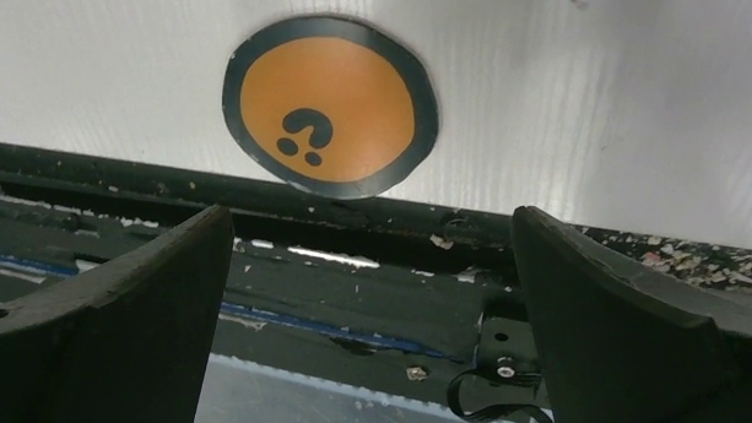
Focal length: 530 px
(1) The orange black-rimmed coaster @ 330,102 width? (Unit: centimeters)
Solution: Something like 8.3 centimeters.
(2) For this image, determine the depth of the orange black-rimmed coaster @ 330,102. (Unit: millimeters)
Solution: Somewhere near 207 millimeters.
